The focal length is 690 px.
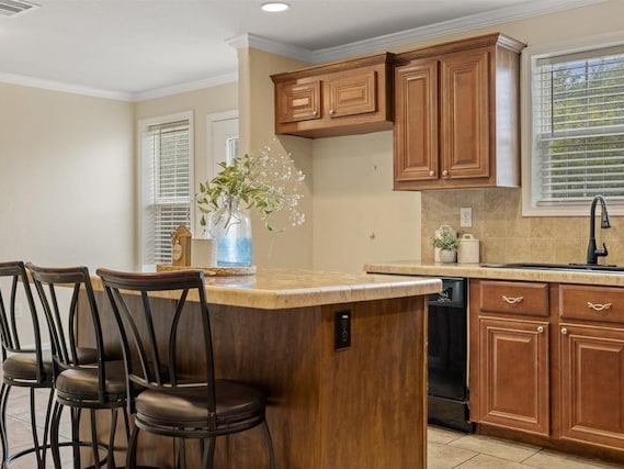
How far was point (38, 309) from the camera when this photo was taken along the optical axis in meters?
6.34

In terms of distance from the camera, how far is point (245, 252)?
277 centimetres

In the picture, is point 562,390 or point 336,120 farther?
point 336,120

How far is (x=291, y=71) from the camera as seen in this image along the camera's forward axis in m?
4.96

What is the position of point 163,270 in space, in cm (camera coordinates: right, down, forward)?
(-60, 15, 280)

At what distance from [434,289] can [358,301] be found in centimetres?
37

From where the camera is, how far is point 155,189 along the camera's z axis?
6846 mm

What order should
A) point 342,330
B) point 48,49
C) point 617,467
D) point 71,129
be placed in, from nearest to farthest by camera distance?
point 342,330 < point 617,467 < point 48,49 < point 71,129

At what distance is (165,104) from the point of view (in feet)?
21.8

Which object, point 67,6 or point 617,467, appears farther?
point 67,6

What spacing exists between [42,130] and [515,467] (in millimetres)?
4950

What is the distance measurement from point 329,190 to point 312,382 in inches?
125

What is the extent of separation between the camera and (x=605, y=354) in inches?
128

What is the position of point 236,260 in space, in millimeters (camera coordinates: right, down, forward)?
(-304, 106, 2770)

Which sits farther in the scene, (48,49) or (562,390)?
(48,49)

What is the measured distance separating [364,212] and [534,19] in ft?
5.68

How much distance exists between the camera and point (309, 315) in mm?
2127

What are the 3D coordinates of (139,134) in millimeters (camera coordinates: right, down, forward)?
(-1719, -997, 6895)

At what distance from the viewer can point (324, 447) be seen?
2.12 meters

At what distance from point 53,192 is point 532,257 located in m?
4.32

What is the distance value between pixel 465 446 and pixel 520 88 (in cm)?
211

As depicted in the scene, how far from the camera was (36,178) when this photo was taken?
6190 mm

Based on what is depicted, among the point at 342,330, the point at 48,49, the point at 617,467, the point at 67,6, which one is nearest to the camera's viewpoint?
the point at 342,330
